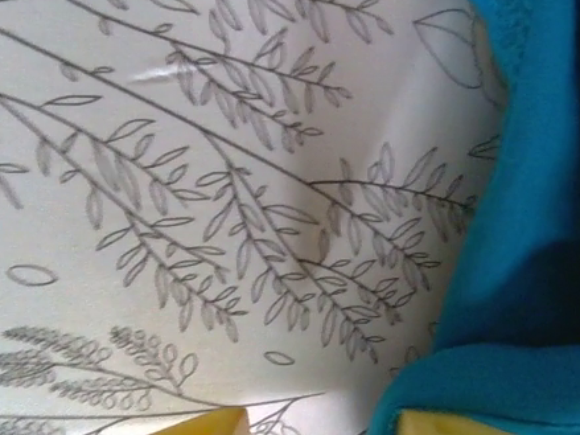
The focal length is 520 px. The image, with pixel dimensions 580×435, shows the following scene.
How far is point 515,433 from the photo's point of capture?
7.8cm

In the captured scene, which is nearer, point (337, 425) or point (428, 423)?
point (428, 423)

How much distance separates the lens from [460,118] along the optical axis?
9.2 centimetres

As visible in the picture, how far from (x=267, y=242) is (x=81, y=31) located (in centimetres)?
4.6

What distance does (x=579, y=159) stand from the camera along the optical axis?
0.278 ft

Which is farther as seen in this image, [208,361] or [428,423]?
[208,361]

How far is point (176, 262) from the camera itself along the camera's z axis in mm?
94

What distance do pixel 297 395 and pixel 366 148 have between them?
0.165 ft

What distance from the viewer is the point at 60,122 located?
0.09 metres

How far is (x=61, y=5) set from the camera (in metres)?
0.08

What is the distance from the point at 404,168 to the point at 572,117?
29 millimetres

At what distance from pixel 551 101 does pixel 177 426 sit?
80 mm

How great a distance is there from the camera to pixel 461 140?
0.305 ft

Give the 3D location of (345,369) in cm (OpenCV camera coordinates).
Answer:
(1.1, 3.0, 10.1)

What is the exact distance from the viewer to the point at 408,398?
83 millimetres

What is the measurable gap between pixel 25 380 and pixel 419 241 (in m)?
0.08

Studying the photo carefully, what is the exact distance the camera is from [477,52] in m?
0.09

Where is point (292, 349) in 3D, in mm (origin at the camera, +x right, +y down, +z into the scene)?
(1, 26, 99)

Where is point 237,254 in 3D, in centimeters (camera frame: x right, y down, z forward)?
(-1.0, 0.7, 9.4)

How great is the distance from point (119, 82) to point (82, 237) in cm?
2.7
